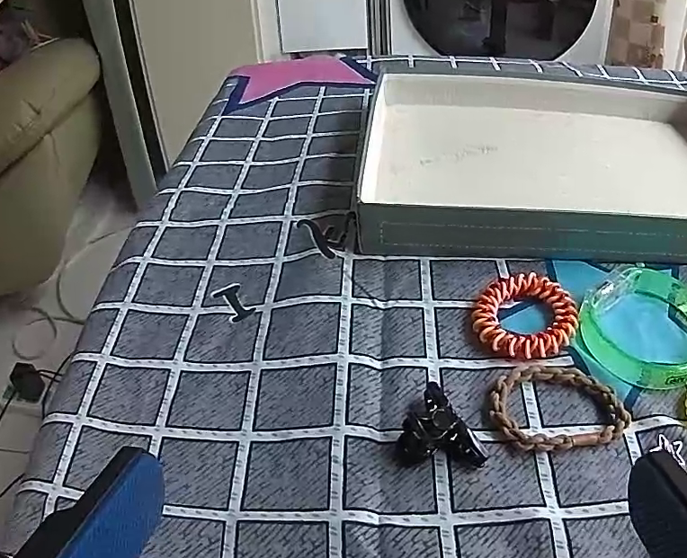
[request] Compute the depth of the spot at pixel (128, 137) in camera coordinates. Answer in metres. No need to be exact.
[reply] 1.20 m
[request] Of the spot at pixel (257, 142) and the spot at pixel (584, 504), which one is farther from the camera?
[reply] the spot at pixel (257, 142)
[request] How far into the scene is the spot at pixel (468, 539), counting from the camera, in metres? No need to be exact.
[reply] 0.19 m
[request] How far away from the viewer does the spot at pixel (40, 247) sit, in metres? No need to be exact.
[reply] 0.96 m
